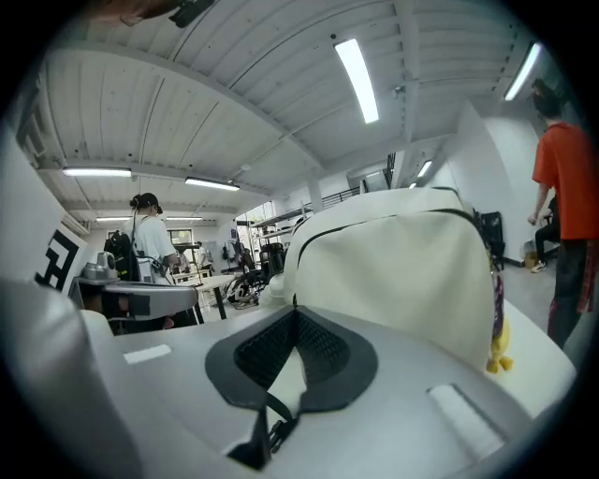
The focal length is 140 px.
- Estimate the distance from the camera to the spot at pixel x=240, y=144. [meters] Number only.
= 2.04
- Give me the direct distance from the spot at pixel x=312, y=139 to the spot at pixel x=231, y=298. [meters] Number only.
= 3.41
- Depth reading at the spot at pixel x=312, y=139 in meters? Number only.
= 2.30
- distance from camera to the spot at pixel x=304, y=181 in meters? Number only.
= 3.50
- Depth ordering question: the spot at pixel x=231, y=298 in front of the spot at pixel x=348, y=124 relative to the camera? Answer yes or no.
= No
- Camera-to-spot at pixel x=204, y=233 range in meters? Number only.
= 4.78
- From this vantage point, how far off is the spot at pixel x=284, y=155 in meters? Number only.
= 2.65
- distance the spot at pixel x=240, y=144 and the spot at pixel x=304, y=181
[meters] Number only.
= 1.87
